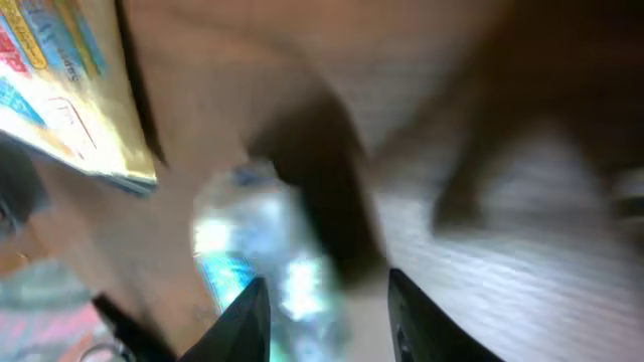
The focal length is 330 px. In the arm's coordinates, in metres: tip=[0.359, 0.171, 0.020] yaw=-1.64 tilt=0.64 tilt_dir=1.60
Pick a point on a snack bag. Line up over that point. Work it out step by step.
Snack bag: at (67, 109)
Going straight down, the gripper lands at: (371, 243)
Gap right in the picture ≈ -0.136 m
Gap up in the picture ≈ 0.035 m
Picture right, in the arm's axes = (cos(yaw), sin(yaw)) = (cos(-1.64), sin(-1.64)) = (-0.069, -0.998)
Picture up, in the arm's axes = (-sin(yaw), cos(yaw)) = (0.998, -0.069)
Move = gap right * picture right + gap up * picture up = -0.136 * (-0.069, -0.998) + 0.035 * (0.998, -0.069) = (0.044, 0.133) m
New position = tip + move = (0.359, 0.171) + (0.044, 0.133) = (0.403, 0.304) m
Length of the move = sqrt(0.044^2 + 0.133^2) = 0.140 m
Lined up before the move (within 0.02 m)? 0.140 >= 0.02, so no
